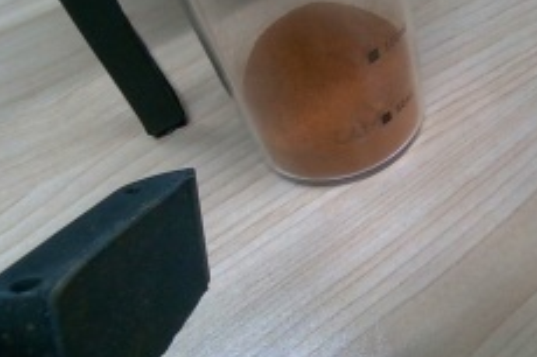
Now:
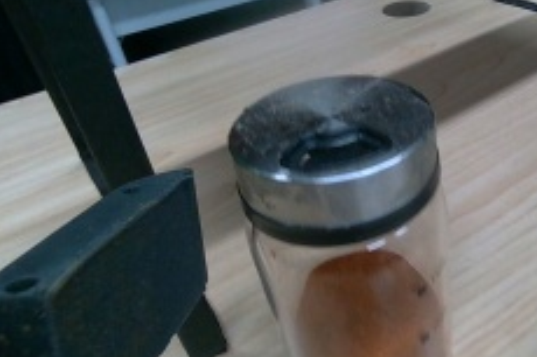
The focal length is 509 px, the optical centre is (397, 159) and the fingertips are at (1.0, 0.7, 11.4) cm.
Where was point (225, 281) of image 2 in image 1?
[187, 72]
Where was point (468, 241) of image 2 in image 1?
[456, 12]
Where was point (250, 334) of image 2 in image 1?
[212, 109]
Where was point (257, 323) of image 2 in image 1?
[219, 100]
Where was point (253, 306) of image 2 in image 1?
[214, 87]
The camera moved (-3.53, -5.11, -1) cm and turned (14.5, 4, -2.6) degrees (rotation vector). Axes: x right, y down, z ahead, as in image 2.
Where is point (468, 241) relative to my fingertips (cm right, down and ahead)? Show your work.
In image 1: (456, 12)
Lens distortion: small
Corrected for the turn = (456, 12) rotated by (-14.5, -4, 2.6) degrees = (422, 147)
Parallax in y = 147 - 241 = -94 px
Pixels from centre = 147 - 159 = -12 px
Depth = (focal length × move down - pixels from centre × move ahead) / parallax = (509 × (-5.11) - (-12) × (-1)) / (-94) = (-2600.99 - 12) / (-94) = -2612.99 / (-94) = 27.8 cm
Right of the camera = (x - centre x) × depth / focal length = (468 - 397) × 27.8 / 509 = 3.9 cm
Down from the camera = (y - centre y) × depth / focal length = (241 - 159) × 27.8 / 509 = 4.5 cm
Offset = (right, down, depth) - fingertips = (3.9, 4.5, 27.8) - (1.0, 0.7, 11.4) = (2.9, 3.8, 16.4) cm
Between the fingers? no
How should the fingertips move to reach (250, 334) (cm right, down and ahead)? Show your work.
In image 1: (212, 109)
Lens distortion: small
Corrected for the turn = (212, 109) rotated by (-14.5, -4, 2.6) degrees = (169, 230)
Parallax in y = 230 - 334 = -104 px
Pixels from centre = 230 - 159 = 71 px
Depth = (focal length × move down - pixels from centre × move ahead) / parallax = (509 × (-5.11) - 71 × (-1)) / (-104) = (-2600.99 - (-71)) / (-104) = -2529.99 / (-104) = 24.3 cm
Right of the camera = (x - centre x) × depth / focal length = (250 - 397) × 24.3 / 509 = -7.0 cm
Down from the camera = (y - centre y) × depth / focal length = (334 - 159) × 24.3 / 509 = 8.4 cm
Offset = (right, down, depth) - fingertips = (-7.0, 8.4, 24.3) - (1.0, 0.7, 11.4) = (-8.0, 7.7, 12.9) cm
Between the fingers? no
